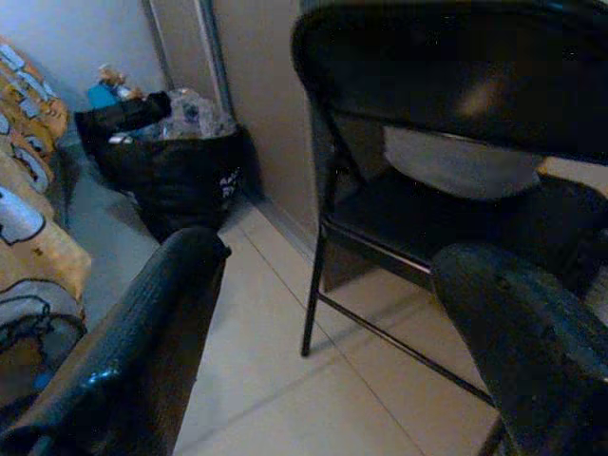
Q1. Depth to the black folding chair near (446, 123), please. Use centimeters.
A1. 49.4

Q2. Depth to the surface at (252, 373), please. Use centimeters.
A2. 88.1

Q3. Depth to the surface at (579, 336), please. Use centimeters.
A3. 6.1

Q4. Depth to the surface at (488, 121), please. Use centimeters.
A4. 45.1

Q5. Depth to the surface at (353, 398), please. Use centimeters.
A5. 81.4

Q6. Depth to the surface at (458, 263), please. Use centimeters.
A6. 9.1

